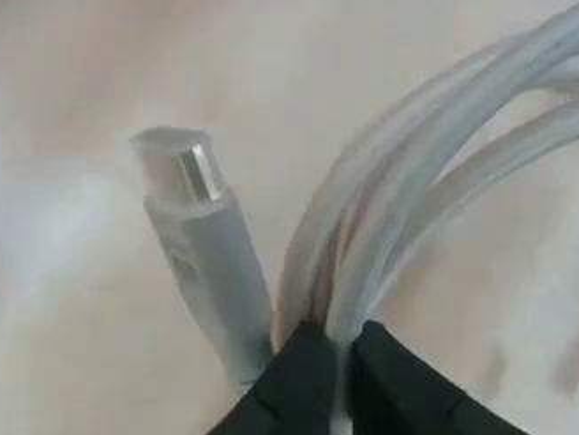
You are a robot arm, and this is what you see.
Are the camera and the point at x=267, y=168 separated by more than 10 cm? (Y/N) Y.
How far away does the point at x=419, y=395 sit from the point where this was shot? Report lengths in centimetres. Approximately 7.3 cm.
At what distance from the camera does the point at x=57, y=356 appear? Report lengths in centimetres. 19.2 cm from the camera.
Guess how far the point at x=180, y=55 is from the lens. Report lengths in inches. Roughly 8.4 in.
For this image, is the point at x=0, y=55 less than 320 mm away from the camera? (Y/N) Y.
